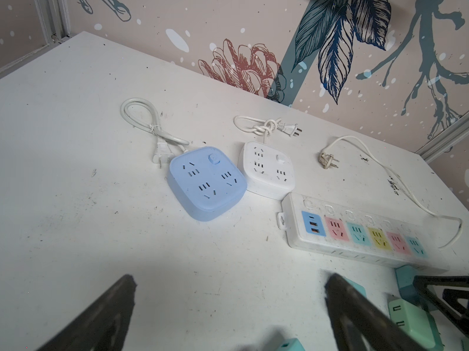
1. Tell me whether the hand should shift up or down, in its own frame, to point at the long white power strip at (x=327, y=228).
down
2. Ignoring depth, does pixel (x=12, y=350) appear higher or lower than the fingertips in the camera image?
Lower.
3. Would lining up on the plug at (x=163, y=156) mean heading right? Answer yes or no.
No.
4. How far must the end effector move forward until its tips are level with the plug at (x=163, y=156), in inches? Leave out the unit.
8.4
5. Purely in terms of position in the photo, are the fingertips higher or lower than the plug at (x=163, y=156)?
Lower.
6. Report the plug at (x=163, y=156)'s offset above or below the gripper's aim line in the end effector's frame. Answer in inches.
1.1 down
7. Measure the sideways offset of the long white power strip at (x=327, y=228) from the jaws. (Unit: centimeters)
14.9 right
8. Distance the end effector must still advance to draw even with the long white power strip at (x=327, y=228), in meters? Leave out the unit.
0.165
